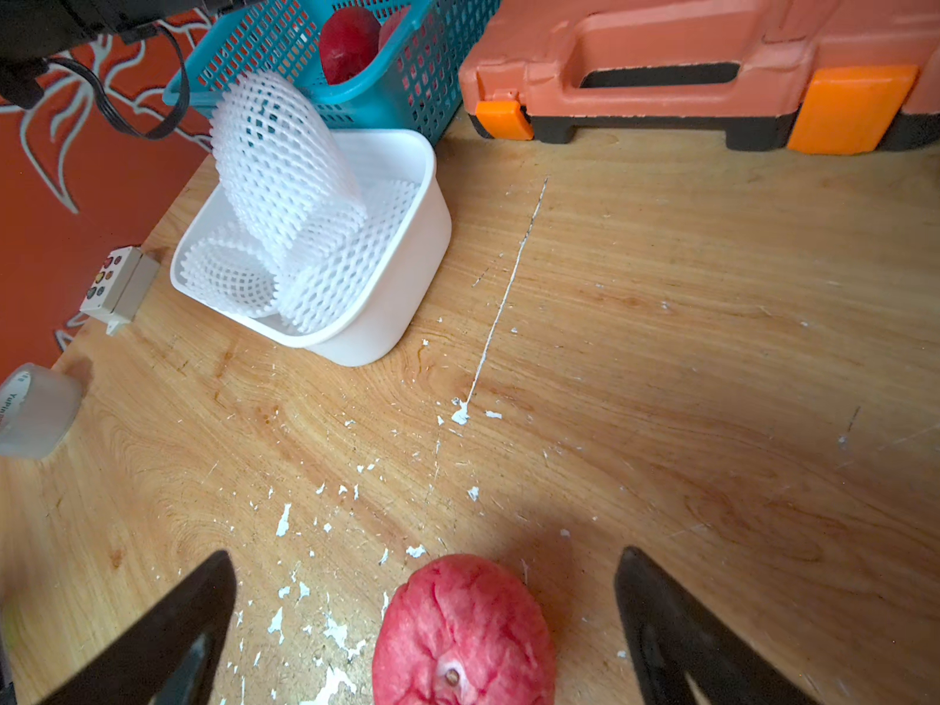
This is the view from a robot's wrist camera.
Q: Tell me how to nudge the arm so it's aiming right at the bare apple located at (462, 633). (Unit: centimeters)
A: 1.2 cm to the right and 6.2 cm down, then it's aligned.
Q: If I want the jaws centered on the white tub located at (412, 258) vertically in the wrist view, how far up or down do I go? (Unit: centimeters)
A: The white tub located at (412, 258) is 1.8 cm up.
Q: Side offset from my fingertips to the white tub located at (412, 258)? (Unit: centimeters)
A: Estimate: 1.2 cm to the left.
